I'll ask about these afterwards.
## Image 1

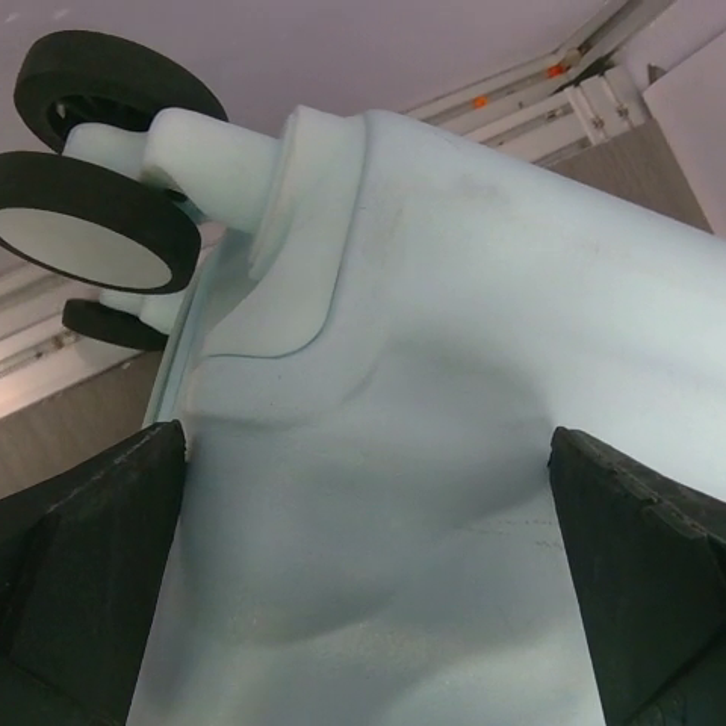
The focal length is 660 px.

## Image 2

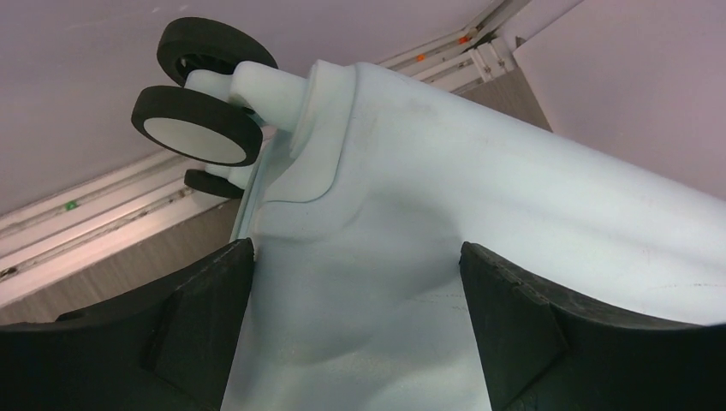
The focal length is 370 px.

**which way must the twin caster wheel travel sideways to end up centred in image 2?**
right

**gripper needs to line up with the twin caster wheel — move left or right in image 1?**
left

